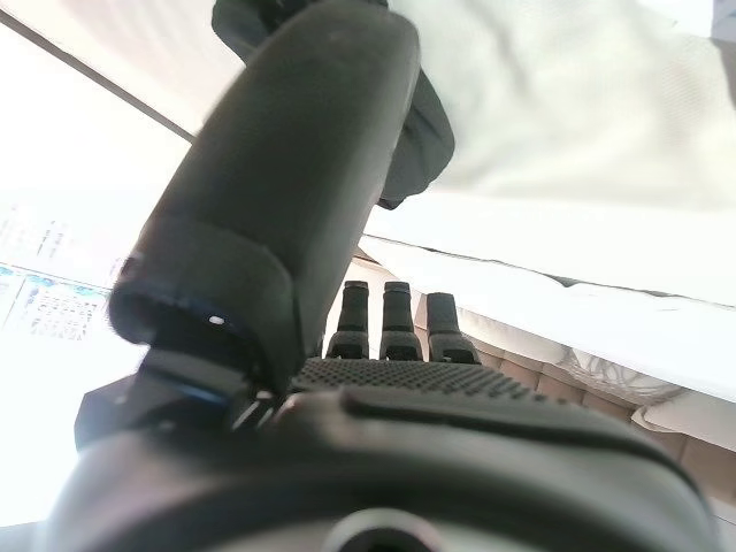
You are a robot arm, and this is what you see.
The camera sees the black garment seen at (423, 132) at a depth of 38 centimetres.
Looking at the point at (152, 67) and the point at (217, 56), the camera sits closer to the point at (217, 56).
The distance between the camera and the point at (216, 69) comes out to 52 centimetres.
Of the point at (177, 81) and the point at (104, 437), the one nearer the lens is the point at (104, 437).
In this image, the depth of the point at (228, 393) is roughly 5 centimetres.
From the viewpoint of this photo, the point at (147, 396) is 5 centimetres away.
